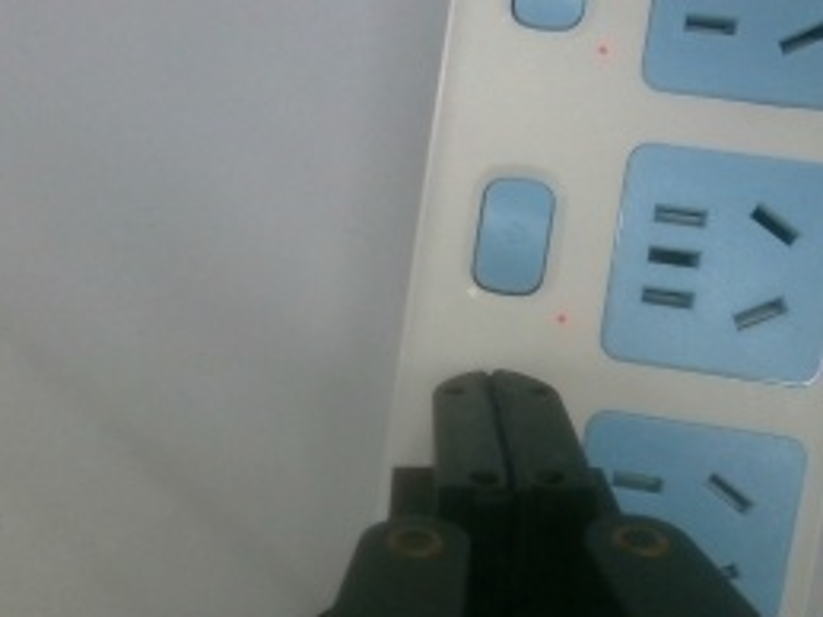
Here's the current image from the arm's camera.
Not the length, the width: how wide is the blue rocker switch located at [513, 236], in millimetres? 12
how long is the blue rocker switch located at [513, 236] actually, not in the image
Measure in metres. 0.019
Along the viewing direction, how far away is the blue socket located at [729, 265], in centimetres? 10.7
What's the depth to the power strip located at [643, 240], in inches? 4.3
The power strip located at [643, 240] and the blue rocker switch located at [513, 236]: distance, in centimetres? 2.0
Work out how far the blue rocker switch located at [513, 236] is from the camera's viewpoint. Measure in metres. 0.111
